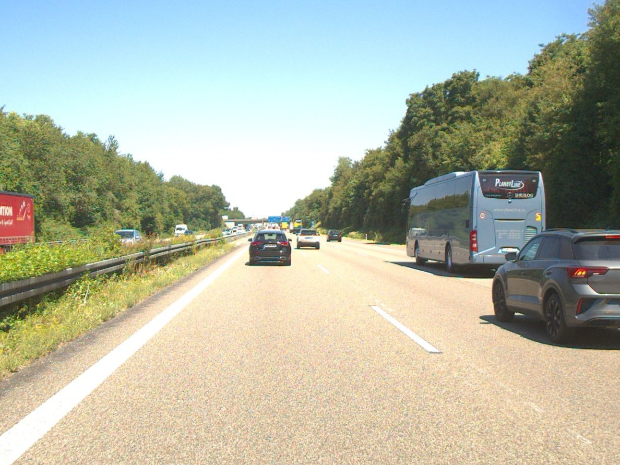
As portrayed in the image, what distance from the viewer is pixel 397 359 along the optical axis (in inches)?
363

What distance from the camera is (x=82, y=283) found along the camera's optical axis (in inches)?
585

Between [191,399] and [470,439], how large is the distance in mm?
2531

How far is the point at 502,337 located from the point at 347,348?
8.53ft

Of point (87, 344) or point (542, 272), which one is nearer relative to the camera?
point (87, 344)

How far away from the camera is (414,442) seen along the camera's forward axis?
5605 millimetres

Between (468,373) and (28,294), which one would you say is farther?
(28,294)

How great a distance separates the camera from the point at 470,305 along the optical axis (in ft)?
52.5

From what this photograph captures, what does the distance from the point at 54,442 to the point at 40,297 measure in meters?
7.65

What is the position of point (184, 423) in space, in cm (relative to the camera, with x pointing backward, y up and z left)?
(-607, -143, 99)

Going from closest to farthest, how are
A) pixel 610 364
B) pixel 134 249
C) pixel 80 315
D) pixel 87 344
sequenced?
pixel 610 364 → pixel 87 344 → pixel 80 315 → pixel 134 249

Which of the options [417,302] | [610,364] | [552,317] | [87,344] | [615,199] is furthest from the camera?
[615,199]

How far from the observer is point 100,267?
17.5 m

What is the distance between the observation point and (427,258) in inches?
1306

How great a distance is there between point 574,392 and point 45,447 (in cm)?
486

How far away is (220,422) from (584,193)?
39633mm

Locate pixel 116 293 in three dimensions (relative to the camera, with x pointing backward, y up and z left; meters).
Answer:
(-16.92, -1.29, 4.25)

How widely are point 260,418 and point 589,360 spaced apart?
4829mm

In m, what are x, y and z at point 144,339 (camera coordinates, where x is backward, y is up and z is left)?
(-10.73, -1.41, 2.30)

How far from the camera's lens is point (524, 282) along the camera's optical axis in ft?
41.0

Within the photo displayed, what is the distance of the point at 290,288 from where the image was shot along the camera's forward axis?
20020 millimetres

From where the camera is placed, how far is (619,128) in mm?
37056

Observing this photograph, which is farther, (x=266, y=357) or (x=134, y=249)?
(x=134, y=249)
